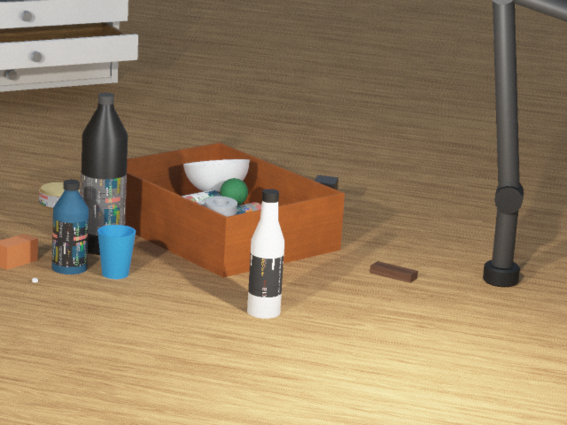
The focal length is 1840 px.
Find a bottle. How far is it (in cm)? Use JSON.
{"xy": [70, 231], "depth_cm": 343.7}
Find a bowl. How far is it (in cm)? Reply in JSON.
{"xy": [215, 173], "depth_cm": 373.1}
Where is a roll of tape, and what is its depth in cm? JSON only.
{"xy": [221, 204], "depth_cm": 363.5}
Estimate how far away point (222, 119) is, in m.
4.549
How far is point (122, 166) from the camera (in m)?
3.540
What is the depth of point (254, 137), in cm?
441.0
